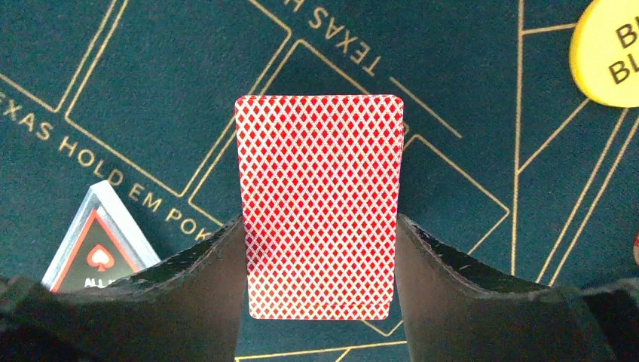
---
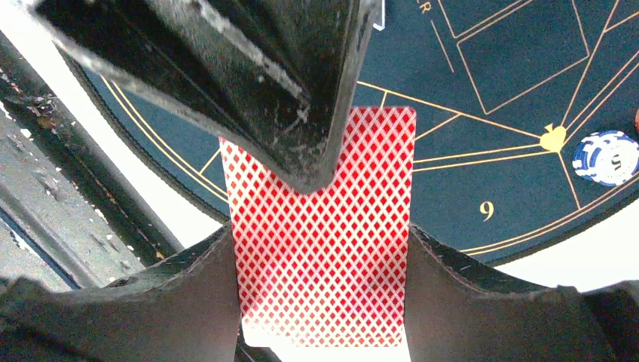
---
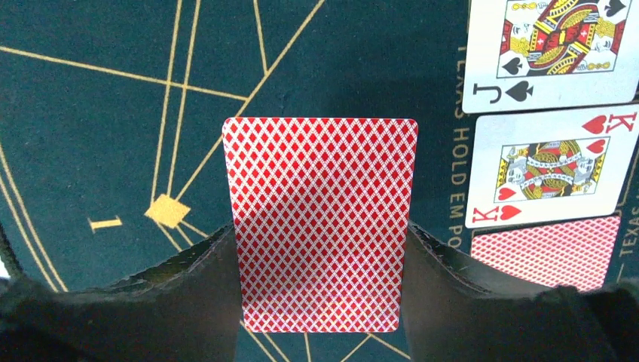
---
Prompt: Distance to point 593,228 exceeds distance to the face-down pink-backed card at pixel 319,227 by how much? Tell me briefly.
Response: By about 74 mm.

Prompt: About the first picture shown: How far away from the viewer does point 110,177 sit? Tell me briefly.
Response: Around 148 mm.

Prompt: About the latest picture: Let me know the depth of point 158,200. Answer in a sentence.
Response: The depth is 162 mm.

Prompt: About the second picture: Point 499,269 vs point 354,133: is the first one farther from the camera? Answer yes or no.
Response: Yes.

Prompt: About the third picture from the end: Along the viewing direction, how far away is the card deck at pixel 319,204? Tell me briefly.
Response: About 130 mm.

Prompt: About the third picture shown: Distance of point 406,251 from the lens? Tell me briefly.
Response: Depth: 114 mm.

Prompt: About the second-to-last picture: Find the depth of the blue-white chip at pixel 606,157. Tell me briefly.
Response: Approximately 254 mm.

